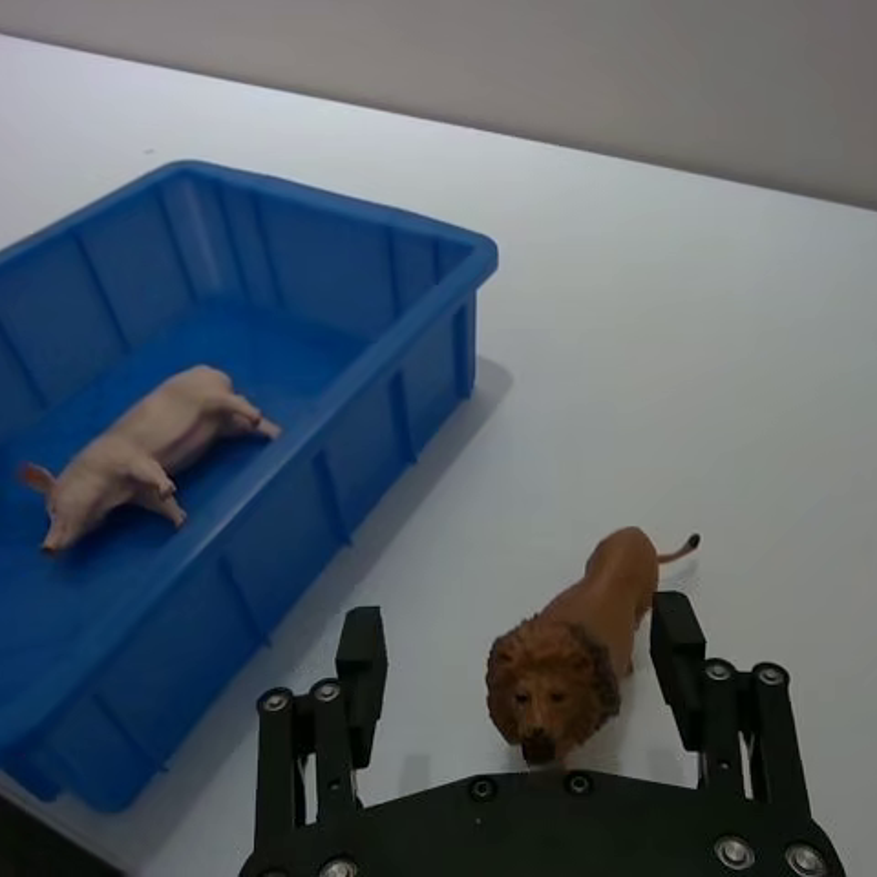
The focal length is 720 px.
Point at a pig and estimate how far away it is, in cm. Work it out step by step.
Location: (174, 424)
Opposite edges: (49, 526), (252, 406)
Apparent size = √((252 − 49)² + (526 − 406)²) = 236 px
Physical size ≈ 8.3 cm
Distance from the camera = focal length × physical size / apparent size = 720 × 8.3 / 236 = 25.3 cm
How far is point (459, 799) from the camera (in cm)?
11.0
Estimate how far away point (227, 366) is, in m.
0.34
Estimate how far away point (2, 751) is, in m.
0.15
